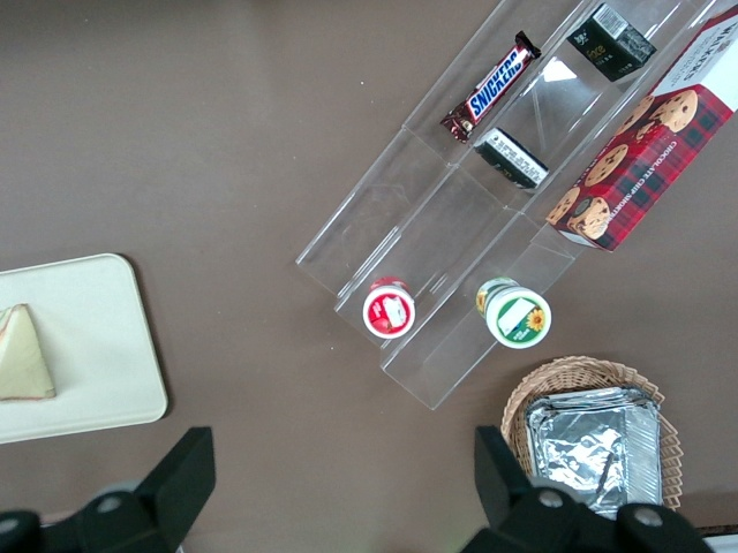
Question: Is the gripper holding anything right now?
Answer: Nothing that can be seen.

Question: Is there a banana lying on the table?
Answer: No, there isn't.

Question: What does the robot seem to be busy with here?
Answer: It seems to be sorting or arranging food items on a table.

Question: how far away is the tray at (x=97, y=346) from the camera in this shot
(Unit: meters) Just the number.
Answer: 0.655

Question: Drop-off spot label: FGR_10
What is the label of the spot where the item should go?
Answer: FGR_10

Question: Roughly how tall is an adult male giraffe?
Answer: An adult male giraffe is roughly 5 to 5.5 metres tall.

